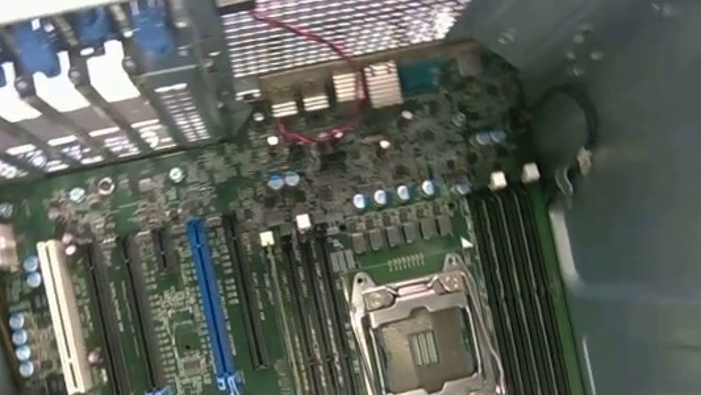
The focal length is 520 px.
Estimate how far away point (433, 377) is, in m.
0.305
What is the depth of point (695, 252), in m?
0.212
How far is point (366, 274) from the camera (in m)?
0.306
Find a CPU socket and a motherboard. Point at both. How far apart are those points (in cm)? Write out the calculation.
CPU socket: at (430, 362), depth ≈ 30.5 cm
Motherboard: at (241, 303), depth ≈ 29.3 cm
Difference in the image plane ≈ 11.6 cm
Depth difference = 30.5 - 29.3 = 1.2 cm
Straight-line distance = sqrt(difference in the image plane^2 + depth difference^2) = sqrt(11.6^2 + 1.2^2) = 11.7 cm
